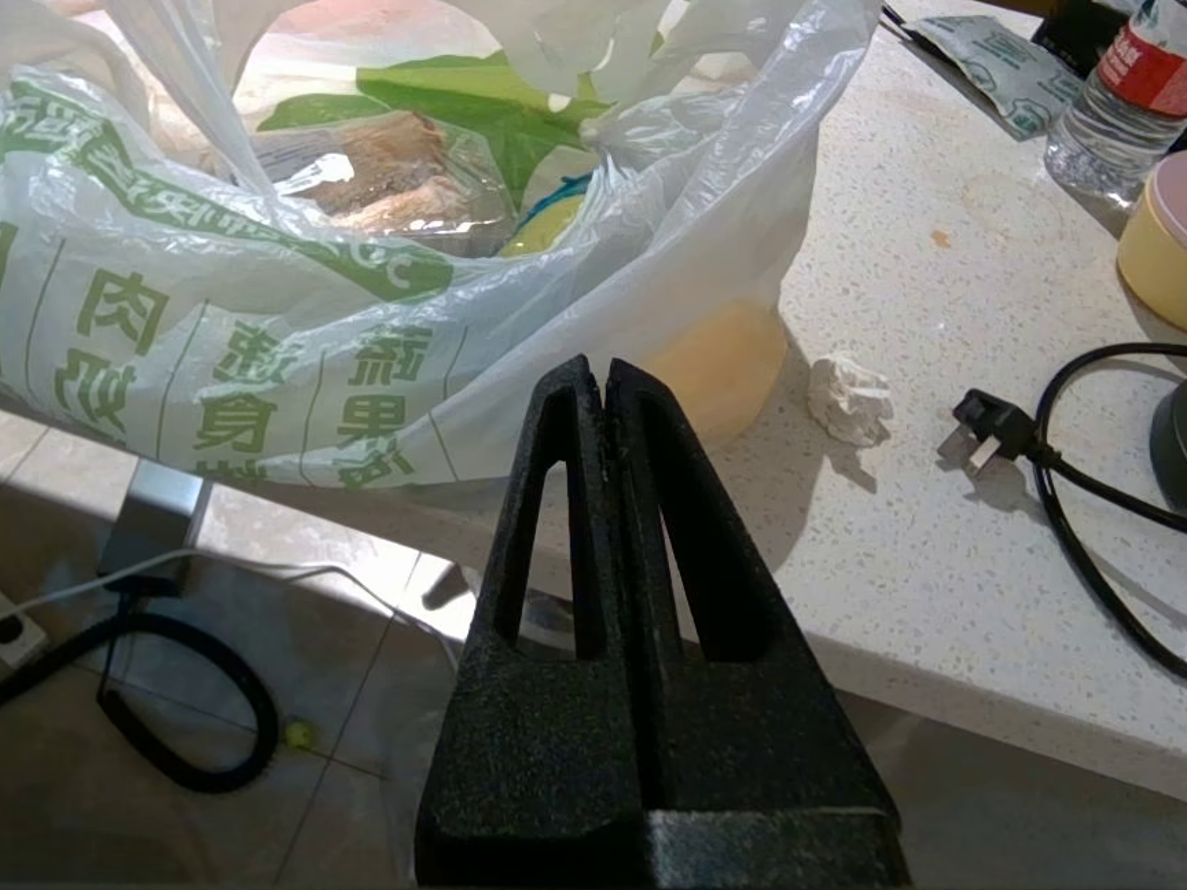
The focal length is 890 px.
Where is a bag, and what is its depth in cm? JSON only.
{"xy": [275, 345], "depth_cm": 31.6}
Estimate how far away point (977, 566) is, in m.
0.385
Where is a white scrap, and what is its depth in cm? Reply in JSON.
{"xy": [848, 390], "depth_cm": 42.3}
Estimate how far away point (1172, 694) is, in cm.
35.5
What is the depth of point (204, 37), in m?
0.364
